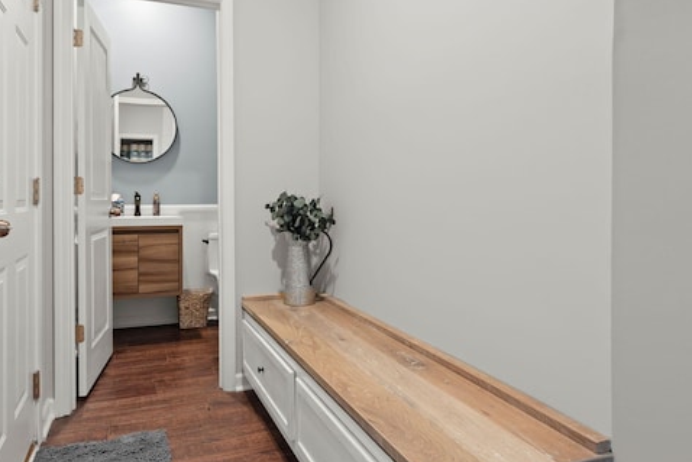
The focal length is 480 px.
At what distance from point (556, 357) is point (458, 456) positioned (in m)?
0.38

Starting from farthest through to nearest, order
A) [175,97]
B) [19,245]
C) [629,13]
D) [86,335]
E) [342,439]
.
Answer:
[175,97] → [86,335] → [19,245] → [342,439] → [629,13]

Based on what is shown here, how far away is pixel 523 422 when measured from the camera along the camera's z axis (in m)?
1.26

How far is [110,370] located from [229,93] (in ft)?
5.81

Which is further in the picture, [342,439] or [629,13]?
[342,439]

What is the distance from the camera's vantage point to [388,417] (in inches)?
48.8

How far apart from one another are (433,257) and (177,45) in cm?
330

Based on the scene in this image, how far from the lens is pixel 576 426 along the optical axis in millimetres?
1190

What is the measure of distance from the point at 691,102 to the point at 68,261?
2376mm

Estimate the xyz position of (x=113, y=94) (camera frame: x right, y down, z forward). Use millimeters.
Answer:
(-1900, -1112, 3781)

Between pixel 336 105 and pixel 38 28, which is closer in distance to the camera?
pixel 38 28

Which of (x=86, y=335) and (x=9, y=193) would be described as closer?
(x=9, y=193)

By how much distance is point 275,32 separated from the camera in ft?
8.46

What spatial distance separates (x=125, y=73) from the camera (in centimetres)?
384

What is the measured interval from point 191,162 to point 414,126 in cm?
280

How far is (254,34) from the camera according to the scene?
8.31 ft

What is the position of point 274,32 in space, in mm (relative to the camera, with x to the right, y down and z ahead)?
(-395, -1088, 2576)

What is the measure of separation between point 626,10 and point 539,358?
0.85 metres

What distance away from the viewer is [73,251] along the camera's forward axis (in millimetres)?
2242

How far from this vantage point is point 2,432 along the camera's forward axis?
1.49 meters

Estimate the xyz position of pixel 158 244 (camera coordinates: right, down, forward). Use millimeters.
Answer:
(-1395, 95, 3510)

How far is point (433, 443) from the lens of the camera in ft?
3.70

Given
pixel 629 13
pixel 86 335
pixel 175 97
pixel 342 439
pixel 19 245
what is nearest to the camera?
pixel 629 13
